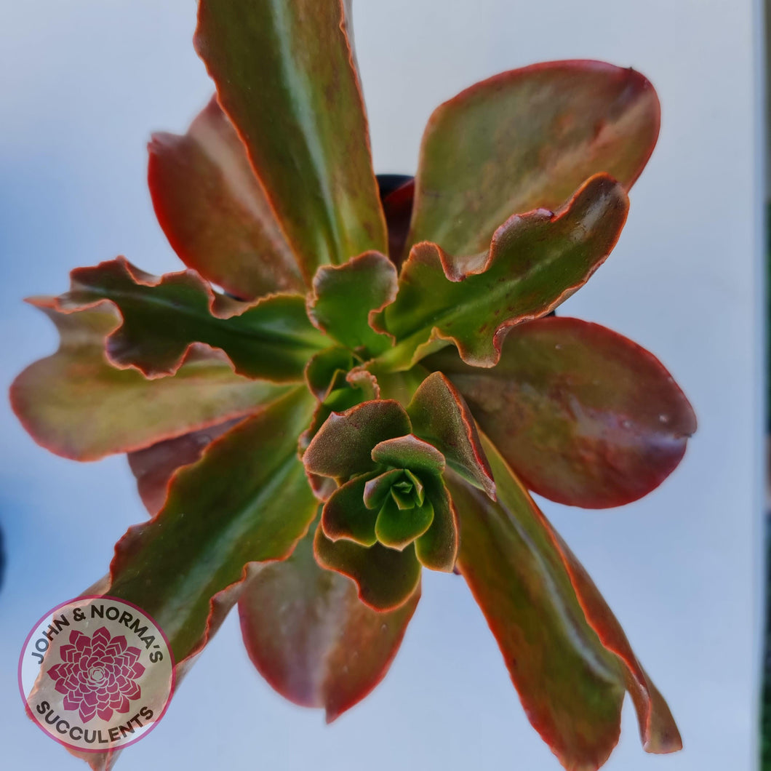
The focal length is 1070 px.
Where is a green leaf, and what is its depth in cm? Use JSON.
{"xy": [219, 524], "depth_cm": 24.0}
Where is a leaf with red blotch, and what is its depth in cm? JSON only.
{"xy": [194, 320], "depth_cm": 23.1}
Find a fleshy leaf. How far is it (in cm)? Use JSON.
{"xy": [121, 397], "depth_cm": 26.8}
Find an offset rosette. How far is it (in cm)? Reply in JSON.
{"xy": [396, 488], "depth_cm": 21.8}
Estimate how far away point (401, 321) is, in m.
0.246
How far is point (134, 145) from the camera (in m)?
0.332
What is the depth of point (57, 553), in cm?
33.7
